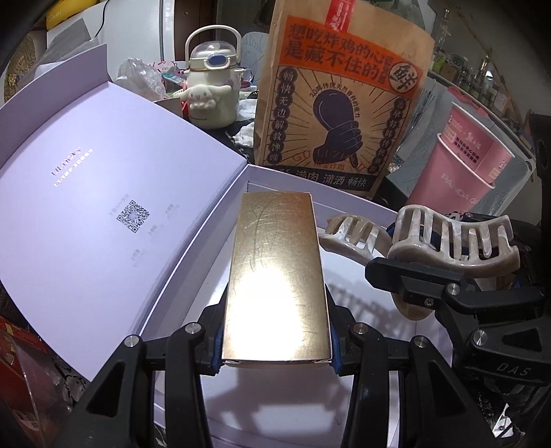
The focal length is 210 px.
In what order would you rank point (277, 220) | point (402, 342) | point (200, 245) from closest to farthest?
point (402, 342) < point (277, 220) < point (200, 245)

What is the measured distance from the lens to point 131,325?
96 millimetres

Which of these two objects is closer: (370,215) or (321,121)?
(321,121)

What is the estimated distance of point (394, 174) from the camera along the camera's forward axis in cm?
67.9

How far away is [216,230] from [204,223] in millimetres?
24

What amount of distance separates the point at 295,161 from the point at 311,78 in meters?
0.088

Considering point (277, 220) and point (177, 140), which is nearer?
point (277, 220)

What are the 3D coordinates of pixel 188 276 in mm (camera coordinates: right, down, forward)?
(-64, 33, 146)

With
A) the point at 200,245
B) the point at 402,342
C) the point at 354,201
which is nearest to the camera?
the point at 402,342

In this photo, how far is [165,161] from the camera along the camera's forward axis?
149 mm

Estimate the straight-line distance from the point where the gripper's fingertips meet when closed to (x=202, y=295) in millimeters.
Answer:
77

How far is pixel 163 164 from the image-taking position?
0.484 feet

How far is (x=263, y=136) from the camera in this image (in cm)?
17.9

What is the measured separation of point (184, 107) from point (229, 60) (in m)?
0.118

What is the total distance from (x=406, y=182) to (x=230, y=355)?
800mm

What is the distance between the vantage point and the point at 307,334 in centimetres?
7.7

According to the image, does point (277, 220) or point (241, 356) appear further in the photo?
point (277, 220)

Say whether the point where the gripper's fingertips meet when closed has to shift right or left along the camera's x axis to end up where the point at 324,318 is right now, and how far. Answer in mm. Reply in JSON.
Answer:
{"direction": "right", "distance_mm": 21}

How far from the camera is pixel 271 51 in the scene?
0.117 metres

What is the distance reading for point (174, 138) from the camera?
0.162 metres

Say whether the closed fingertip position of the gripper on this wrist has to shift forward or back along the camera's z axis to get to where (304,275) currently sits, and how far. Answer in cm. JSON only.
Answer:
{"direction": "back", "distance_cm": 3.6}

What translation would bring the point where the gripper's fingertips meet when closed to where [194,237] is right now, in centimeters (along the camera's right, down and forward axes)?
(-5.6, -3.2, 1.1)

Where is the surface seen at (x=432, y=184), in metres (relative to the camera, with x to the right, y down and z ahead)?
(0.164, -0.051, 0.171)

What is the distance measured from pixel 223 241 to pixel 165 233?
7.2 cm

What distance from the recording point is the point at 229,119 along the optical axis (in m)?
0.328

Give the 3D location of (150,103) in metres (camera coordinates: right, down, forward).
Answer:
(-0.130, -0.135, 0.162)

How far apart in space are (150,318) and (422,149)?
84.4cm
